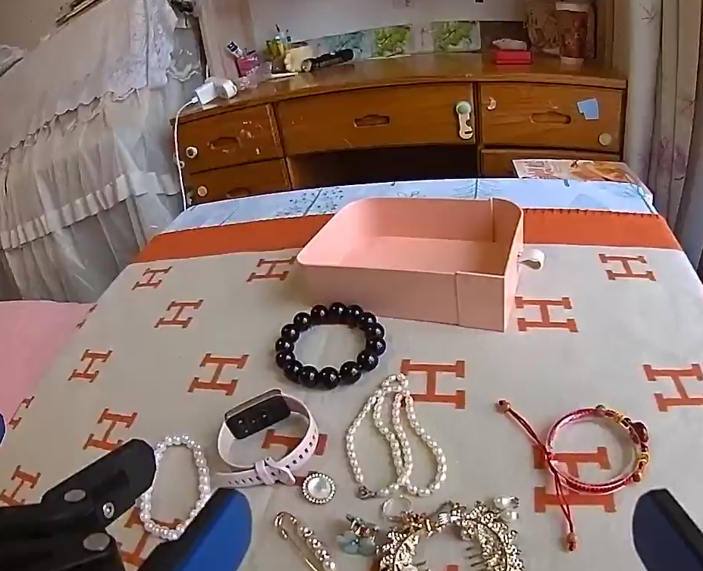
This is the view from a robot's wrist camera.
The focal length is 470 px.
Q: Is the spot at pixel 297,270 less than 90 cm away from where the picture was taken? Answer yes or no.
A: yes
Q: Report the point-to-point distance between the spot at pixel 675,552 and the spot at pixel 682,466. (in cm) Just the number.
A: 19.2
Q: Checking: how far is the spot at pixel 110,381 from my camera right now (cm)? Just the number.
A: 39.0
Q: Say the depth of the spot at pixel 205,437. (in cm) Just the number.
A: 30.9
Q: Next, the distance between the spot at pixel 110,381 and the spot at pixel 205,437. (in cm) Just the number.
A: 15.0
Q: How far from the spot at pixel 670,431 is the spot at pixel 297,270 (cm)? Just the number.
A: 36.2
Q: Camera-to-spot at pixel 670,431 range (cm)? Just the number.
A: 22.5
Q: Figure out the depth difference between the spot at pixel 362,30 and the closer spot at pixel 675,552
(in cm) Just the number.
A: 136.5
